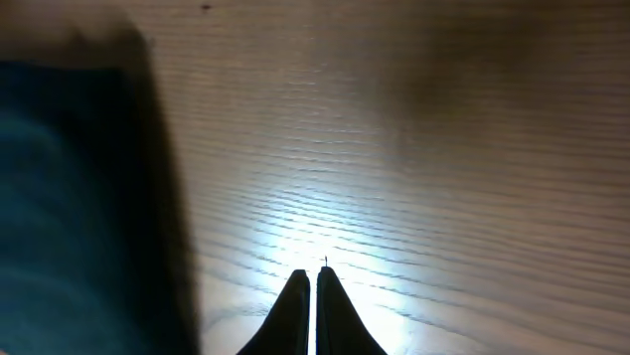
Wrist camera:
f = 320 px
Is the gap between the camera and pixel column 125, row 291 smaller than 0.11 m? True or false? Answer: False.
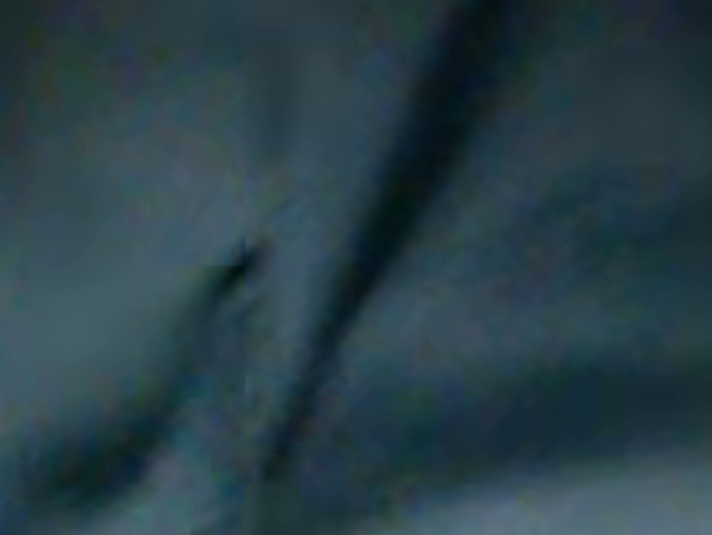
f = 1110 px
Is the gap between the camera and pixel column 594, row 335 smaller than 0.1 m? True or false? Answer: False.
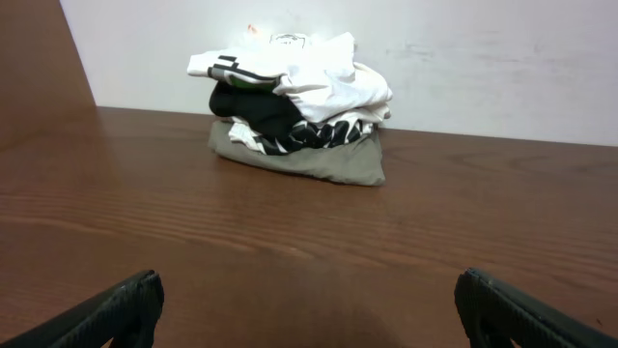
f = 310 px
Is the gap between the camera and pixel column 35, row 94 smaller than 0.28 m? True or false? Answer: False.
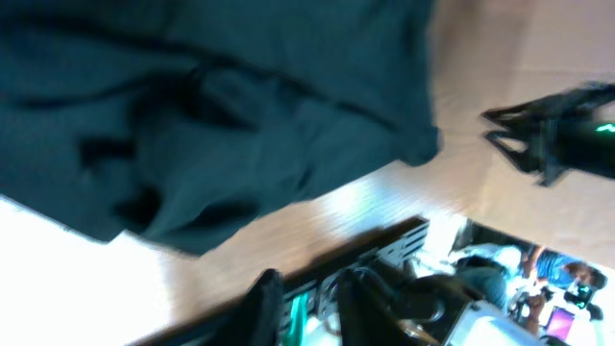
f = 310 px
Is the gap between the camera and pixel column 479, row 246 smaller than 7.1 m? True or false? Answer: True.
